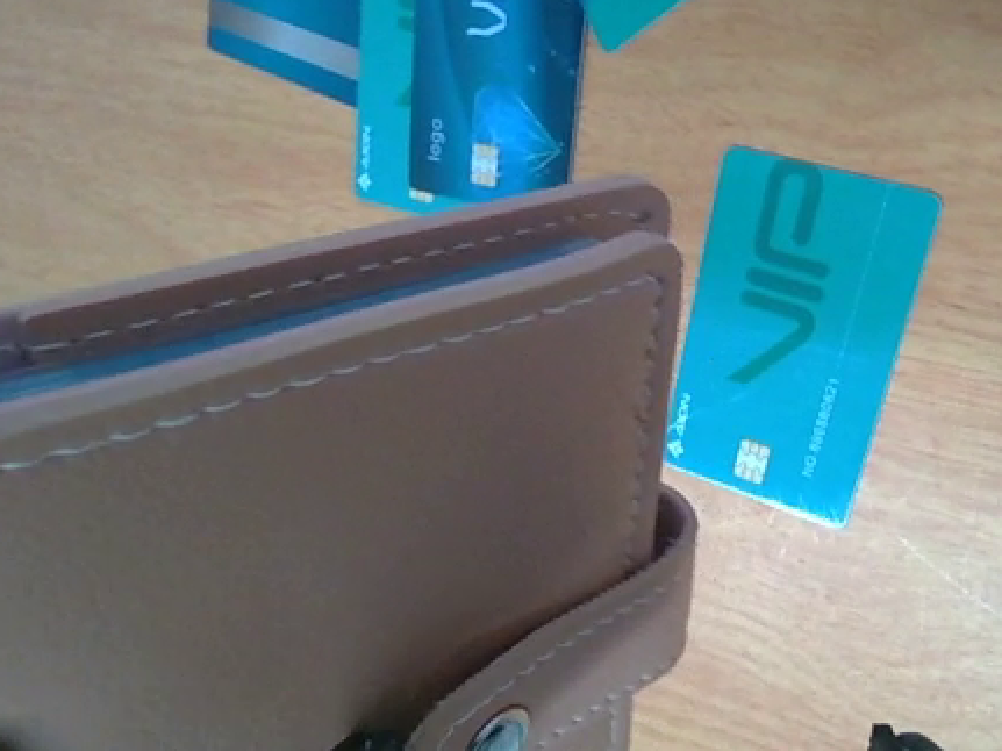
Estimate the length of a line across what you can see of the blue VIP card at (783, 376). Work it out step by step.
Physical size ≈ 8.4 cm
Edges: (754, 495), (835, 170)
Size in the image = √((835 - 754)² + (495 - 170)²) = 335 px
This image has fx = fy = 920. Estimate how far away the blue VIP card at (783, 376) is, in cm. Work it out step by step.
Depth = focal length × physical size / size in the image = 920 × 8.4 / 335 = 23.1 cm
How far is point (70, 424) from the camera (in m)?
0.060
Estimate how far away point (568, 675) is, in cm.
10.2
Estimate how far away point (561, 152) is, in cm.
24.2
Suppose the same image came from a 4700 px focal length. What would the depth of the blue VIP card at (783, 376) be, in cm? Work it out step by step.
Depth = focal length × physical size / size in the image = 4700 × 8.4 / 335 = 117.9 cm
